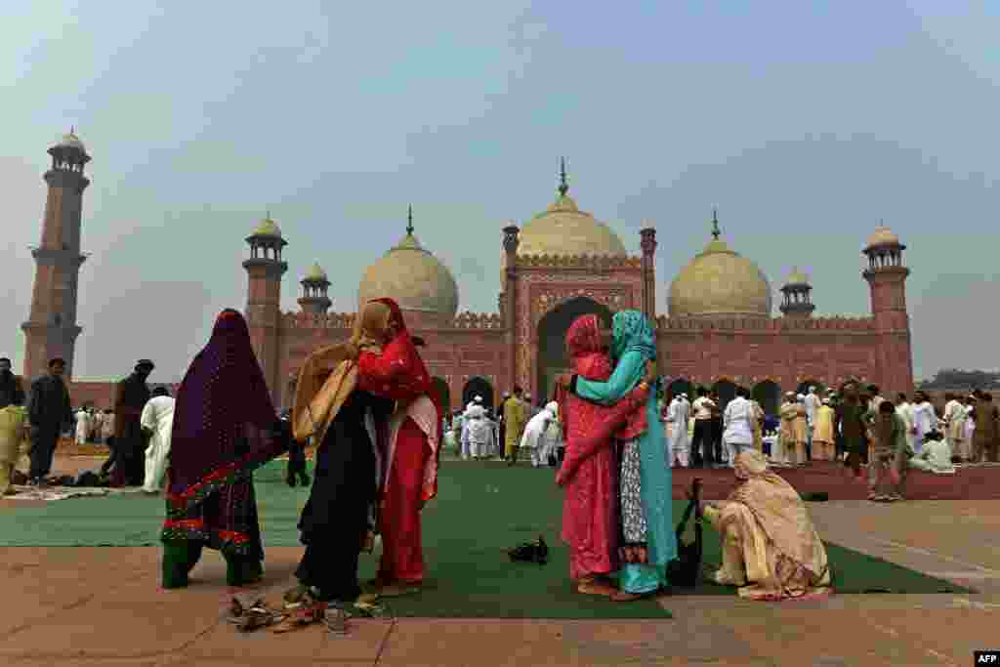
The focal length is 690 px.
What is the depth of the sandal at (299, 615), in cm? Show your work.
Endpoints: (272, 626), (326, 610)
Actual span ≈ 20.3 cm
Span in the image = √((326 - 272)² + (626 - 610)²) = 56 px
Distance = focal length · actual span / span in the image = 690 · 20.3 / 56 = 250.1 cm
